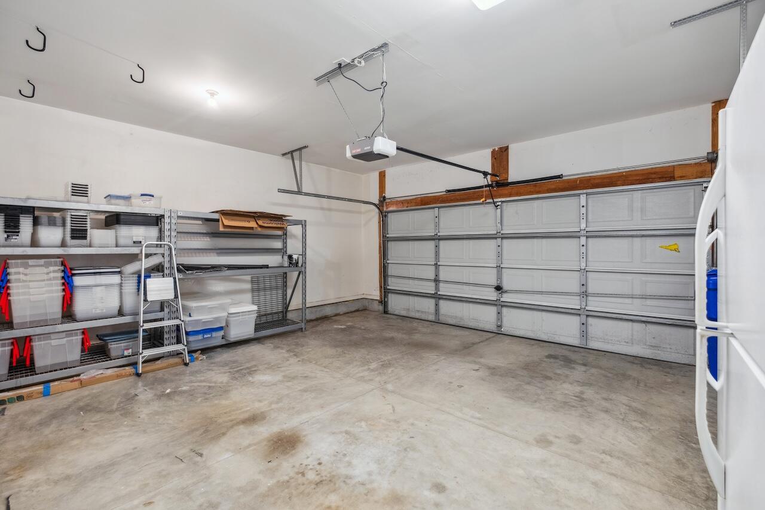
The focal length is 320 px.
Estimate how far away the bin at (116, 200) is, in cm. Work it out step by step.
Endpoints: (103, 198), (131, 199)
Physical size ≈ 31.7 cm
Size in the image = √((131 − 103)² + (199 − 198)²) = 28 px
Depth = focal length × physical size / size in the image = 320 × 31.7 / 28 = 362.3 cm
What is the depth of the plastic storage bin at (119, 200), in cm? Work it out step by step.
Endpoints: (104, 199), (131, 200)
Physical size ≈ 31.0 cm
Size in the image = √((131 − 104)² + (200 − 199)²) = 27 px
Depth = focal length × physical size / size in the image = 320 × 31.0 / 27 = 367.4 cm
